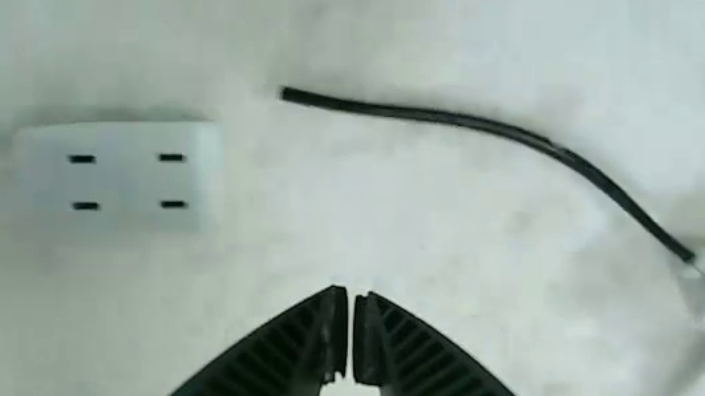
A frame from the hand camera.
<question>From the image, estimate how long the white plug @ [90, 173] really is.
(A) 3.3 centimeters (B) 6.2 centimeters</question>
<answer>B</answer>
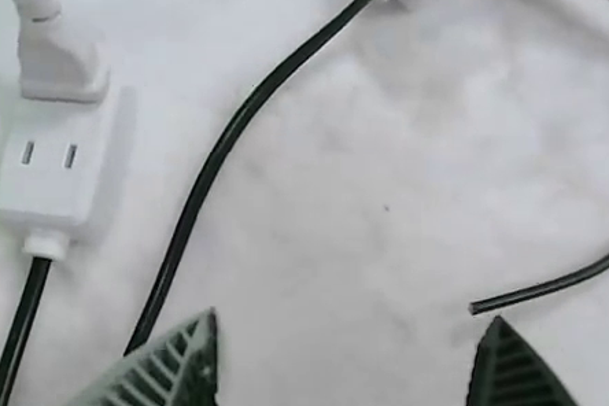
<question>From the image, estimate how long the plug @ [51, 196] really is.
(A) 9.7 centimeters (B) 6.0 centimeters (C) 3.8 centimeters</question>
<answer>C</answer>
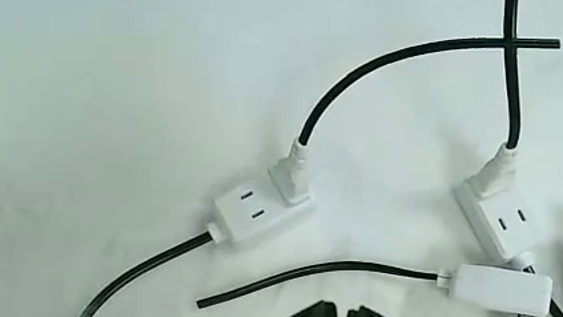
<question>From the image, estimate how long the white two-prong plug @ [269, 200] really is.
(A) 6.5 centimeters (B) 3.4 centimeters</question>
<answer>A</answer>
